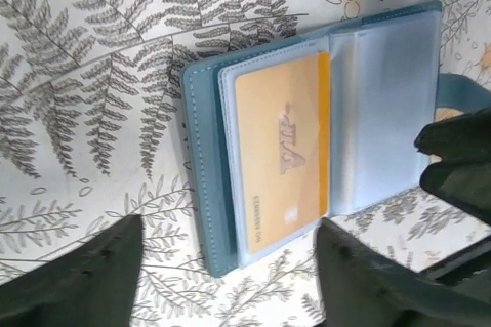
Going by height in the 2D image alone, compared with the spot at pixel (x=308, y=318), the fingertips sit higher.
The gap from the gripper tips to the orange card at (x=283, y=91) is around 2.7 inches.
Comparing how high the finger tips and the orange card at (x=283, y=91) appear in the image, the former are lower.
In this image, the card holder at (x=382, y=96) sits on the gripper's right.
